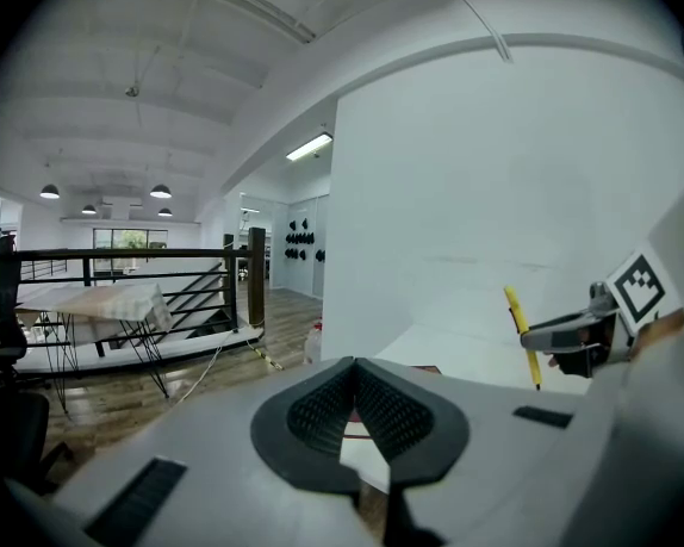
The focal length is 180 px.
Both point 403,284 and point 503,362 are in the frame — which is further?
point 403,284

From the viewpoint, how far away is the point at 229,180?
2.546 m

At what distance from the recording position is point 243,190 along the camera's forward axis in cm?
392.2

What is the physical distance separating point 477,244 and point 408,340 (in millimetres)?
432

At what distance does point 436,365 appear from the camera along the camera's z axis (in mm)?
423

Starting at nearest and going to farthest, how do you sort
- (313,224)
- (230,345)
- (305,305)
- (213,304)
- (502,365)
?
(502,365)
(230,345)
(213,304)
(305,305)
(313,224)

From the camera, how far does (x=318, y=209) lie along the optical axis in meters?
4.059

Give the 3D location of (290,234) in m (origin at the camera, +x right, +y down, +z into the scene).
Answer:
(-1.437, -1.081, 4.836)

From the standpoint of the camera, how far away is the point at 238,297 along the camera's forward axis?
3754mm

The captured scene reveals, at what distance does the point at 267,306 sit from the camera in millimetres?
3294

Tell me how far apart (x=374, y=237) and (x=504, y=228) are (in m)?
0.548

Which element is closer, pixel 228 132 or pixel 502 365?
pixel 502 365

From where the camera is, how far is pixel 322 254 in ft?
13.229

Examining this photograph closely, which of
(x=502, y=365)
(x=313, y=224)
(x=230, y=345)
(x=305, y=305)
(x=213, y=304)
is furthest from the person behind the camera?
(x=313, y=224)

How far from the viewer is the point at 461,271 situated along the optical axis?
23.55 inches

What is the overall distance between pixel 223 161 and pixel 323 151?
7.246ft

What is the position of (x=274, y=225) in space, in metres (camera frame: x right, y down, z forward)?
(-1.826, -1.279, 4.650)

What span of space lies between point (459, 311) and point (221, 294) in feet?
11.337

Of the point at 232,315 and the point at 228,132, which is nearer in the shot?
the point at 232,315

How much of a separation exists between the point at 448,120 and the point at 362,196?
0.543m

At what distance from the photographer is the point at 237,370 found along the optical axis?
55.98 inches

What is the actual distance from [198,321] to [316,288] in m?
2.491

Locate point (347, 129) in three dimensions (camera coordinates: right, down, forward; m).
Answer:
(0.021, -0.883, 0.922)
